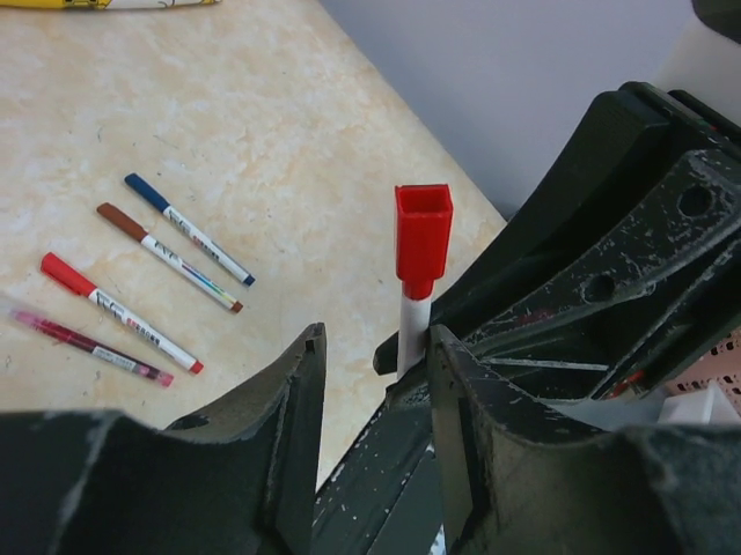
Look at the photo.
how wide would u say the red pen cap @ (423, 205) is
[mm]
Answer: 13 millimeters.
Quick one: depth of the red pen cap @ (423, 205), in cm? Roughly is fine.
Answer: 11 centimeters.
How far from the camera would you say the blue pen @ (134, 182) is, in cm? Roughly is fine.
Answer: 39 centimeters.
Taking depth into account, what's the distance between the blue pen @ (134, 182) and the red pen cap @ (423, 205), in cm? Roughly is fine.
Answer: 37 centimeters.
